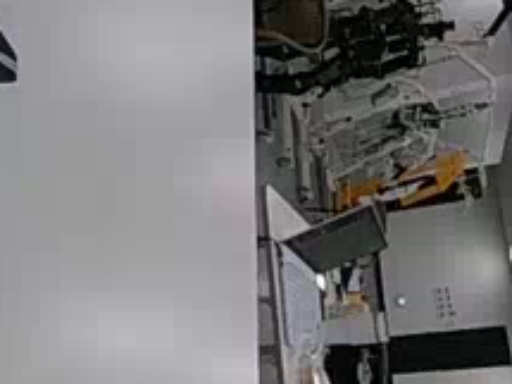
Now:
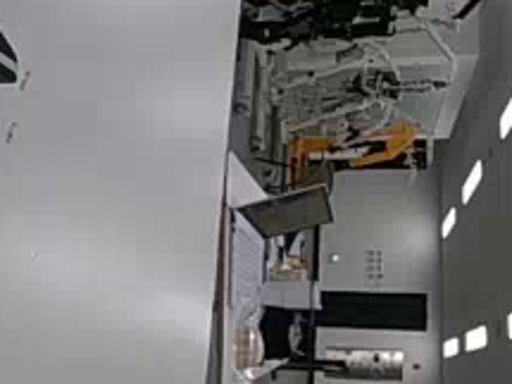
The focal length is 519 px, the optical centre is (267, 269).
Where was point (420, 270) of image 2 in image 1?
[493, 302]
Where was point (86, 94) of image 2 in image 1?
[67, 73]
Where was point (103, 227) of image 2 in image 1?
[102, 221]
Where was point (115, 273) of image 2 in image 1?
[124, 275]
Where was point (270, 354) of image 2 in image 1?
out of view
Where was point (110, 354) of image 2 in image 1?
[126, 368]
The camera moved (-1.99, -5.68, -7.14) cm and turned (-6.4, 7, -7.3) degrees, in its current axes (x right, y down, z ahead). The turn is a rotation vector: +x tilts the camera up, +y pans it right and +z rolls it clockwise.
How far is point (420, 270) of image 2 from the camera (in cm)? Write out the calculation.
Same point in image 1: (493, 302)
Lens distortion: small
Without the rotation = (493, 302) rotated by (6.4, -7, 7.3) degrees = (418, 267)
Shift in y = 267 - 270 = -3 px, too small to triangulate
Depth by eye: about 710.8 cm
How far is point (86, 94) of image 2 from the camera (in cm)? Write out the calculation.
Same point in image 1: (67, 73)
Lens distortion: small
Without the rotation = (67, 73) rotated by (6.4, -7, 7.3) degrees = (11, -41)
Shift in y = -41 - 94 = -135 px
Pixels from centre = -41 - 269 = -310 px
Depth = (focal length * move down - pixels from centre * move ahead) / shift = (519 * (-5.68) - (-310) * (-7.14)) / (-135) = (-2947.92 - 2213.4) / (-135) = -5161.32 / (-135) = 38.2 cm
